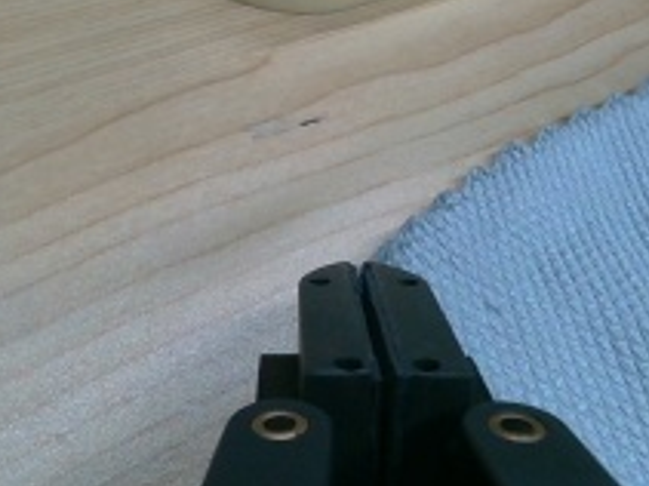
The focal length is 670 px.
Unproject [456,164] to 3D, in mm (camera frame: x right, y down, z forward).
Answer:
(30, -18, 155)

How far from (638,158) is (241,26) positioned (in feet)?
0.333

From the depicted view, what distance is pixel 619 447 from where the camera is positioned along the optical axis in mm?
102

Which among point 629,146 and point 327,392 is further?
point 629,146

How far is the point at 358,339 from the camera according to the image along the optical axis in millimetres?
82

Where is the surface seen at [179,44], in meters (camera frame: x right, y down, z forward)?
(-0.034, -0.046, 0.158)

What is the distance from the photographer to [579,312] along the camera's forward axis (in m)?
0.121

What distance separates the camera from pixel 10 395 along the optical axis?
0.103m

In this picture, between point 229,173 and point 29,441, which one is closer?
point 29,441

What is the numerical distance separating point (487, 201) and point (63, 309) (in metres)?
0.086

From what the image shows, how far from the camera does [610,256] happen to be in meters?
0.136

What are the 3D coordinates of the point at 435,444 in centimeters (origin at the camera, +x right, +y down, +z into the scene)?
(1.2, 2.3, 7.5)

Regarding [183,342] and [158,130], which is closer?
[183,342]

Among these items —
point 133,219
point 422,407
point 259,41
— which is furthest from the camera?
point 259,41

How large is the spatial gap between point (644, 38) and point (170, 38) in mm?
138

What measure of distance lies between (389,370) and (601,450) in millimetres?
45

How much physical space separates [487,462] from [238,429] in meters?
0.025

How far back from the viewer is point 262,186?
0.455ft

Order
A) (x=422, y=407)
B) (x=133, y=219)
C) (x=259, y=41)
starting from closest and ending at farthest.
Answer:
(x=422, y=407), (x=133, y=219), (x=259, y=41)

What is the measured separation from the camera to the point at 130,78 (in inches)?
5.83

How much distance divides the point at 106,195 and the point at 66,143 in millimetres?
16

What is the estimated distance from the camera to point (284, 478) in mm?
61

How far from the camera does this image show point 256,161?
142mm
